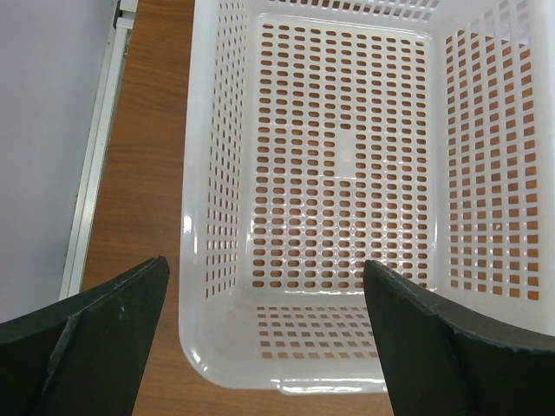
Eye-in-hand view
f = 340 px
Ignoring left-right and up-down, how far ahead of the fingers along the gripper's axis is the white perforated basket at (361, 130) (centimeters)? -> 19.9 centimeters
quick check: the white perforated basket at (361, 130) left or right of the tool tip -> Right
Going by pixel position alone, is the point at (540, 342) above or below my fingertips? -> Below
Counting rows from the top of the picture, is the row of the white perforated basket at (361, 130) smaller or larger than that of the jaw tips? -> Smaller
